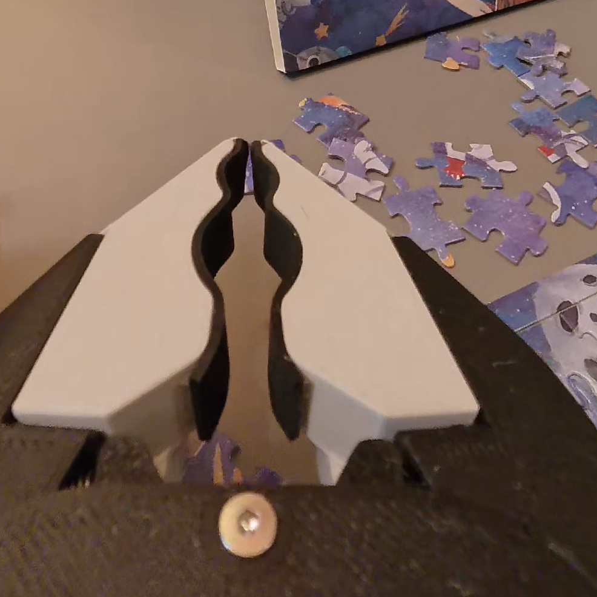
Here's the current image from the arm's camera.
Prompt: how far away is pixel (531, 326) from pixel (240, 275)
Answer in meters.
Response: That's roughly 0.120 m.

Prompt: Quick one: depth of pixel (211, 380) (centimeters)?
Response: Its depth is about 7.3 cm.

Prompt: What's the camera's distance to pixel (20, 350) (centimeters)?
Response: 7.3 cm from the camera.

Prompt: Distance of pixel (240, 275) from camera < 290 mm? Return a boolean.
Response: True

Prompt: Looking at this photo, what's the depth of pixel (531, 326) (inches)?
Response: Roughly 8.4 in.

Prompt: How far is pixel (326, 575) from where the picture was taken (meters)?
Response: Roughly 0.054 m from the viewpoint.

